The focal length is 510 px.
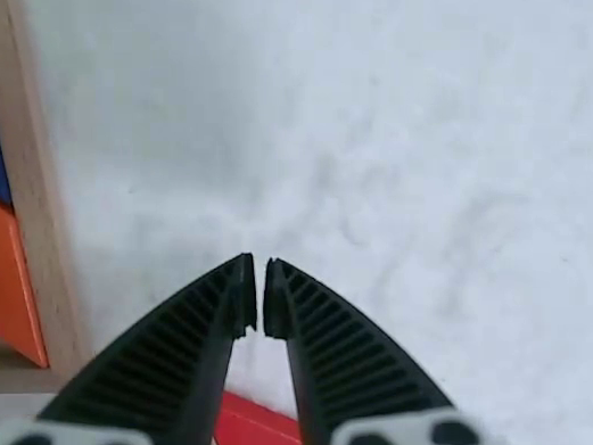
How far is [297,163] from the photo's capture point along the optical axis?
0.141m

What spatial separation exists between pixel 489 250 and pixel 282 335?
2.71 inches

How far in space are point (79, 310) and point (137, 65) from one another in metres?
0.076

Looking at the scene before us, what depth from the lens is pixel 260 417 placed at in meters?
0.166

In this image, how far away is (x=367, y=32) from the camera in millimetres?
130

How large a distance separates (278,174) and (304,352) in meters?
0.058

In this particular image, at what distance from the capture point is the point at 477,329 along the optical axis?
15.9cm

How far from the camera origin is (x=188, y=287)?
0.380 feet

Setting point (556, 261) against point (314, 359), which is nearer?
point (314, 359)

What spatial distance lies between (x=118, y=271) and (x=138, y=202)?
0.023 metres

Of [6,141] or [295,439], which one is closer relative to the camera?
[6,141]

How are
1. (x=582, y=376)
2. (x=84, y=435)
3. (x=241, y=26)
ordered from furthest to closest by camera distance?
(x=582, y=376)
(x=241, y=26)
(x=84, y=435)

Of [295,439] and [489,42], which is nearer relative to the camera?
[489,42]

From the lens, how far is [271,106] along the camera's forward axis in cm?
13.6

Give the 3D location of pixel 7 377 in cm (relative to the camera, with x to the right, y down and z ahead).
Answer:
(-9.1, 4.9, 16.1)

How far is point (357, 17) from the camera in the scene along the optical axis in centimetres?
12.8

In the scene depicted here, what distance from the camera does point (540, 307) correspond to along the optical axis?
156 millimetres

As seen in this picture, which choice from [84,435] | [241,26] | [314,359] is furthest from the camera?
[241,26]

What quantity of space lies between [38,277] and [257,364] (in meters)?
0.071

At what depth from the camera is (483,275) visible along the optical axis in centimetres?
15.2

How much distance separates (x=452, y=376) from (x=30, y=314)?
0.129 meters

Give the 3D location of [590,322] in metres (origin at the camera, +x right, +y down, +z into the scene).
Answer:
(0.088, 0.030, 0.157)

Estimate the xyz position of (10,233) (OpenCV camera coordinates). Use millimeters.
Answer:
(-78, 3, 139)
